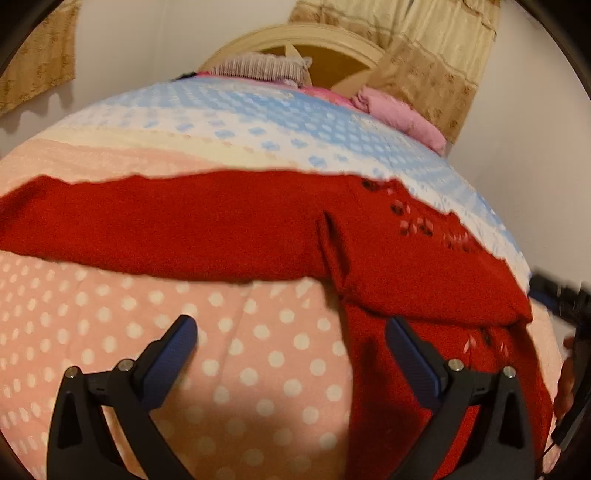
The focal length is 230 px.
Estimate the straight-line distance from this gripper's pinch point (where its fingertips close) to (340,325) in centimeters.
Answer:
4.0

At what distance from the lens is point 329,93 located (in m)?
1.174

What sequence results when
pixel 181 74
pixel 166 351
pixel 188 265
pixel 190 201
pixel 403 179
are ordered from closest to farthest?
1. pixel 166 351
2. pixel 188 265
3. pixel 190 201
4. pixel 403 179
5. pixel 181 74

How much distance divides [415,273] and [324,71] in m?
1.653

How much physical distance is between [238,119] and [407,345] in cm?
43.1

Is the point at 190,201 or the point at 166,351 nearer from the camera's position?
the point at 166,351

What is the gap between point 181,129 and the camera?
0.290m

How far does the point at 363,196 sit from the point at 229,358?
237 mm

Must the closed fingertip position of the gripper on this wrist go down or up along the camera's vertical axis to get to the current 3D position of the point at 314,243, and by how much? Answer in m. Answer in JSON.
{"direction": "up", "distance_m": 0.041}

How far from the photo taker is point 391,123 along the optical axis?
966 mm

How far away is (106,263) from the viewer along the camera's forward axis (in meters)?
0.119

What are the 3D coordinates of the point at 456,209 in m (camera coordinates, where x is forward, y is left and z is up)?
(0.390, -0.371, 0.091)

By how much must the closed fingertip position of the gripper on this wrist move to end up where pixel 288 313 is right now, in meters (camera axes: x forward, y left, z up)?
(0.009, 0.000, -0.005)

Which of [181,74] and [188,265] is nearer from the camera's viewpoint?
[188,265]

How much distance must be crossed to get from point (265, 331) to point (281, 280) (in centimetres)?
4.1

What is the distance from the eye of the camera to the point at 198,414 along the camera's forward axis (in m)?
0.084

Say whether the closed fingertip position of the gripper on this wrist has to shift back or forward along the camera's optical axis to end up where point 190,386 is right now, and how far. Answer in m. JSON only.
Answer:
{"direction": "back", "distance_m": 0.038}

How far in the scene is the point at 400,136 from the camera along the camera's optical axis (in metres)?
0.854

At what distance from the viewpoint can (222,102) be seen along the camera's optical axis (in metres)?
0.478

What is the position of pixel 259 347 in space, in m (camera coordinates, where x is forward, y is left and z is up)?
(0.119, 0.016, -0.055)

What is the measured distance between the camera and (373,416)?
0.312 ft

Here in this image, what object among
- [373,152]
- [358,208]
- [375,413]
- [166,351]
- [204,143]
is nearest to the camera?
[166,351]

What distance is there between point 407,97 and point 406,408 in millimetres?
1797

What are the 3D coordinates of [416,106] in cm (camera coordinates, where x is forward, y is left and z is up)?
(119.6, -93.5, 106.1)

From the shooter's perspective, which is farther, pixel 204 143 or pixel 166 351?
pixel 204 143

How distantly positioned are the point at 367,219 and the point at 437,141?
1.253m

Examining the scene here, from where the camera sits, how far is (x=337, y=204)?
0.752ft
